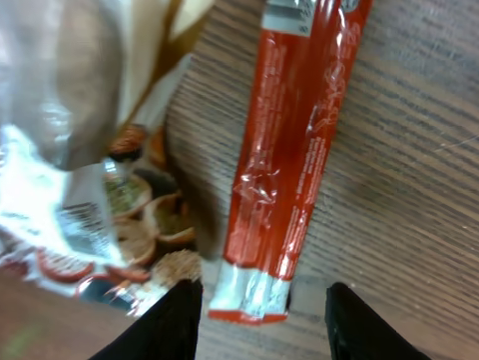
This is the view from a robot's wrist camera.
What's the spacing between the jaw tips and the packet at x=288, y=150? 0.045 m
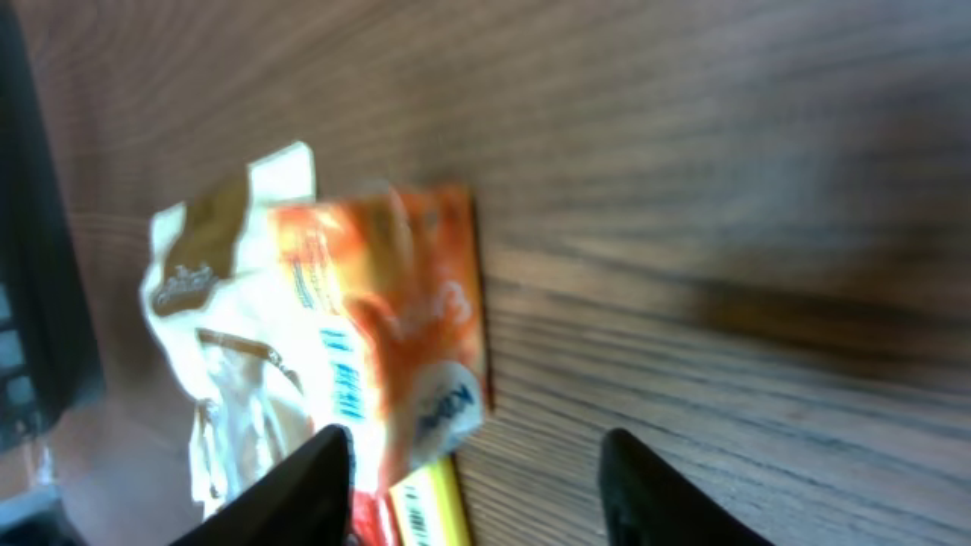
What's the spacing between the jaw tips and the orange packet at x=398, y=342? 0.037 m
